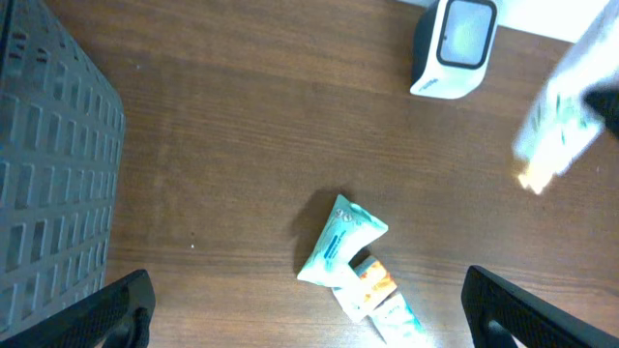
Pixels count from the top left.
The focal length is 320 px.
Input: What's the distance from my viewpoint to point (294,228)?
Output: Approximately 17.1 inches.
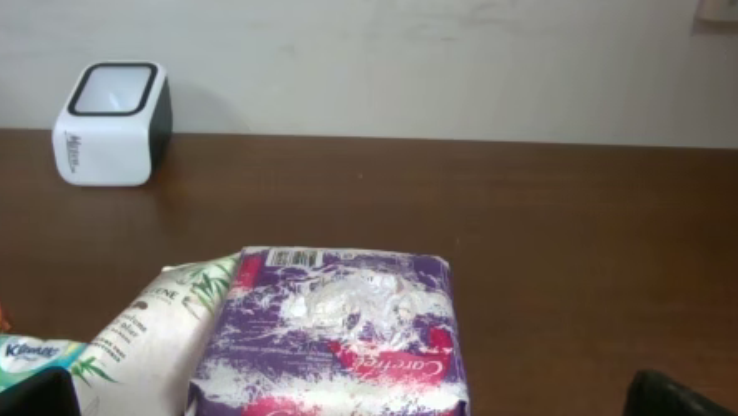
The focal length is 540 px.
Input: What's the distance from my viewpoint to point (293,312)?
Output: Approximately 10.9 inches.
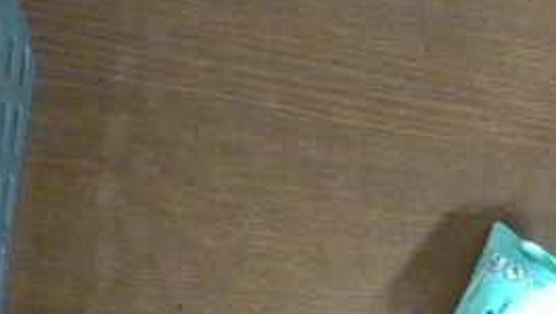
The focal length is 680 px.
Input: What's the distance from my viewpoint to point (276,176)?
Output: Approximately 17.1 inches.
